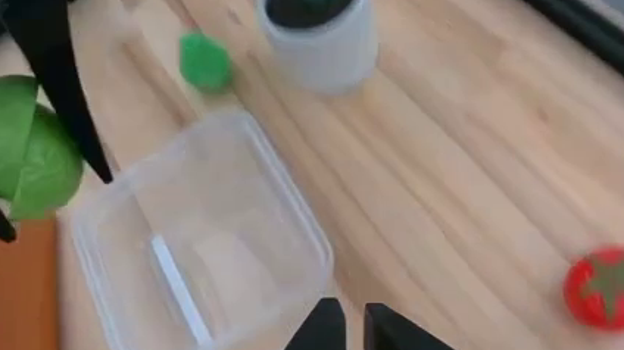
Operator: Suppose the image were accidentally flipped top-to-bottom. On which side of centre would the red tomato at (615, 287) then be, right or left?
Robot: Right
Operator: In Hebrew reading order, which of the potted plant or the red tomato at (615, 287) would be read last?
Robot: The potted plant
Operator: If the image were displayed upside down on a monitor, which of the red tomato at (615, 287) or the potted plant would a viewer see further up the screen?
Robot: The red tomato
